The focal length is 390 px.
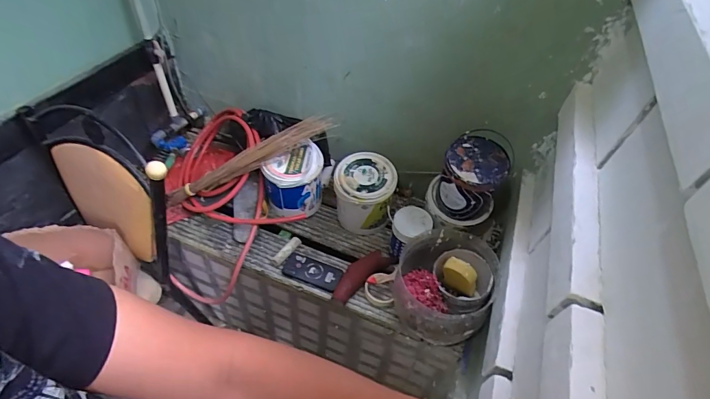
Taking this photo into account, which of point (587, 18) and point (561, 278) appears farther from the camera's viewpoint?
point (587, 18)

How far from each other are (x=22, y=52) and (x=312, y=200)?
1014 mm

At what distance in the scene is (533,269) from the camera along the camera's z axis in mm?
847

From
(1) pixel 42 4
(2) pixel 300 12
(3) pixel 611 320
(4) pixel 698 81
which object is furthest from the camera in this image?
(1) pixel 42 4

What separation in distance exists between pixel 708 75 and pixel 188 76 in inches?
52.10

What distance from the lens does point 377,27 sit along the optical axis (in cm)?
100.4

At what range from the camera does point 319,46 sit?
1.11 m

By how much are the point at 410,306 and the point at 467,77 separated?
2.112 ft

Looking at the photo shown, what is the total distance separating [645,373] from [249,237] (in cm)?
96.4

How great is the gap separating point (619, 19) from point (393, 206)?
2.491 feet

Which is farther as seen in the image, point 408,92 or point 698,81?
point 408,92

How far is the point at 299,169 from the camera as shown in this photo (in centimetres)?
111.6

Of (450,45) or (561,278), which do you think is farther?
(450,45)

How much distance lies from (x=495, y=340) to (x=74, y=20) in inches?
55.39

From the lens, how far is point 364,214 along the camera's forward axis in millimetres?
1172

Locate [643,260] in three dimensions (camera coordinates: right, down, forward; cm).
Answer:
(38.1, 8.1, 51.3)

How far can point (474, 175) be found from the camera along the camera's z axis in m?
0.91

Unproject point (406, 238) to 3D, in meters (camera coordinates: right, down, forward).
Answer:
(0.137, 0.106, 1.045)

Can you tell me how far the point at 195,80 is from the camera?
1.32 meters

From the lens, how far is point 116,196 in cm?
93.2

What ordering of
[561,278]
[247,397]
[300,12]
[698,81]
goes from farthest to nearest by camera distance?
[300,12]
[561,278]
[698,81]
[247,397]

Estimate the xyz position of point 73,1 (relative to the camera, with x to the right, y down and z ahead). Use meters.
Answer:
(-0.794, -0.558, 1.098)

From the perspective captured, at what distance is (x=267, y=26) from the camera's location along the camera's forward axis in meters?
1.10
